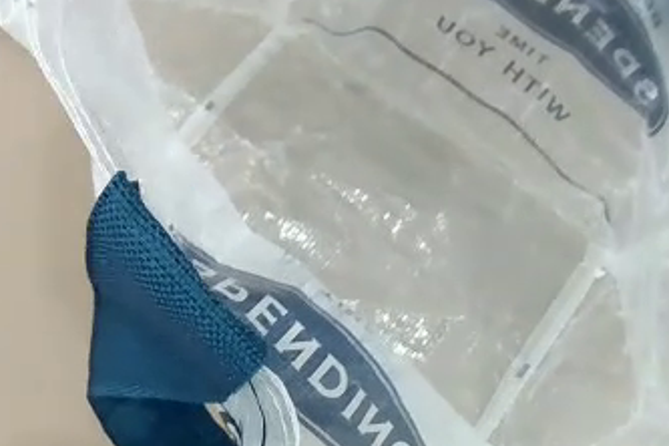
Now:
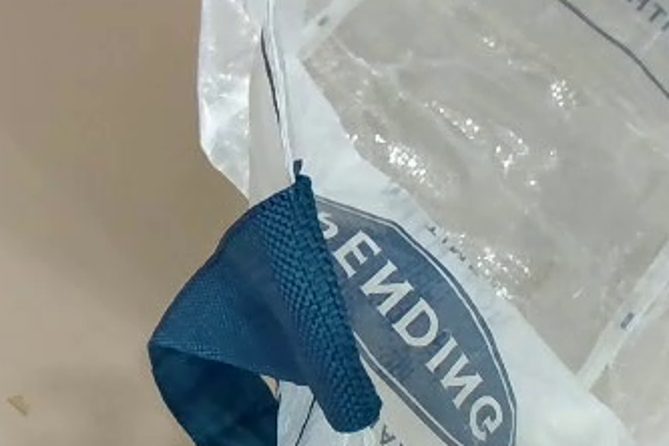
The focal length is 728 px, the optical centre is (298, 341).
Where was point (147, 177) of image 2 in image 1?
[70, 267]
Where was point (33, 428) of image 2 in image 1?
out of view
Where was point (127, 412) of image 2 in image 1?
out of view
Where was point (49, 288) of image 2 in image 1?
out of view
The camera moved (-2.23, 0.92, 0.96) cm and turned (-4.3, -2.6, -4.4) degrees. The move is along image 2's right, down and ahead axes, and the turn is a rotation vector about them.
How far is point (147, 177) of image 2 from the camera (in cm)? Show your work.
Same point in image 1: (70, 267)
Lens distortion: too large to triangulate
Depth ~ 37.0 cm
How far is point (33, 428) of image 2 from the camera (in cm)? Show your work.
Same point in image 1: out of view, so can't triangulate
Depth ~ 36.9 cm
